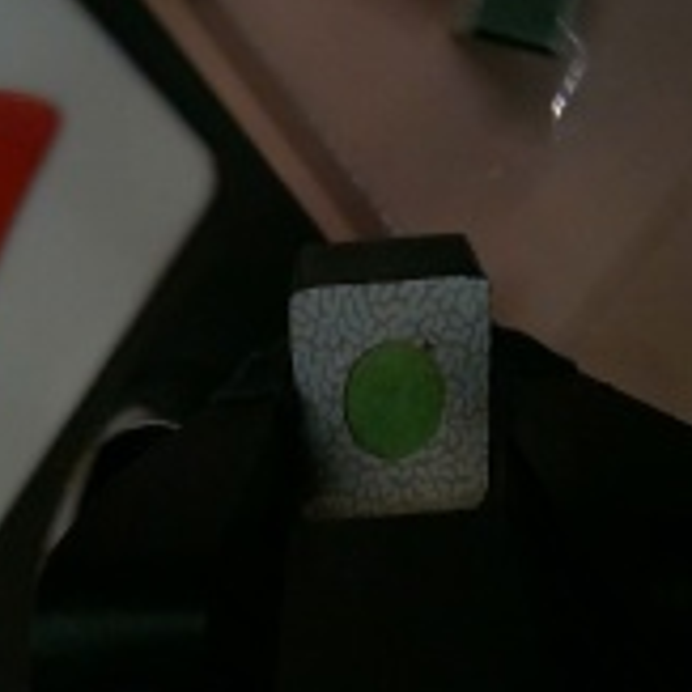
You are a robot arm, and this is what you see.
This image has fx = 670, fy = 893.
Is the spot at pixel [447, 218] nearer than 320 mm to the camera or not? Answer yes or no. yes
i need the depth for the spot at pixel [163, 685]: Maybe 72 mm.
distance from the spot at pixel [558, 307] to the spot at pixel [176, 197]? It comes to 111 mm.
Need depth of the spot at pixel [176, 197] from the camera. Depth: 182 mm.
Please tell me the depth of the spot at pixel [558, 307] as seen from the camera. Approximately 192 mm.
